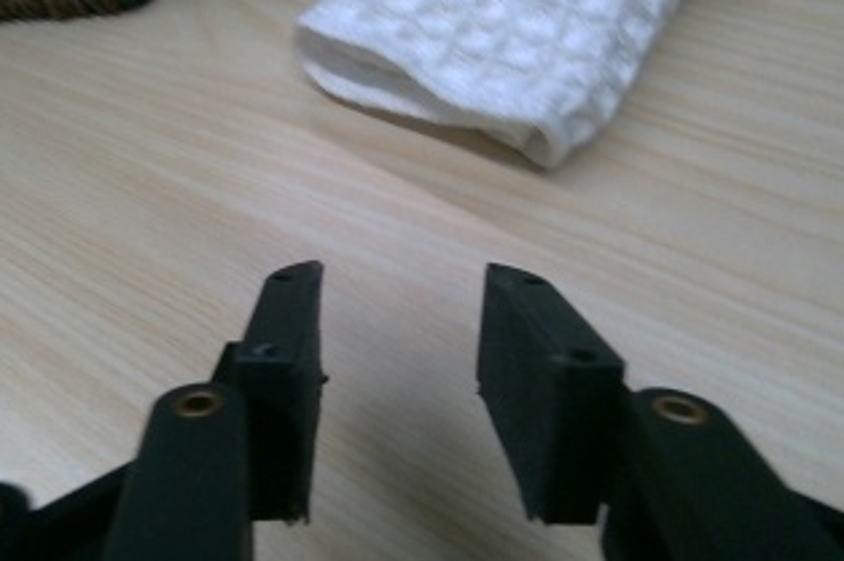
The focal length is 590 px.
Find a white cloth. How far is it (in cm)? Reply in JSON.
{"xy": [485, 36], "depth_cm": 14.1}
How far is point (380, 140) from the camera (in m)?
0.160
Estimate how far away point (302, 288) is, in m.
0.088
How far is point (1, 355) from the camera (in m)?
0.134
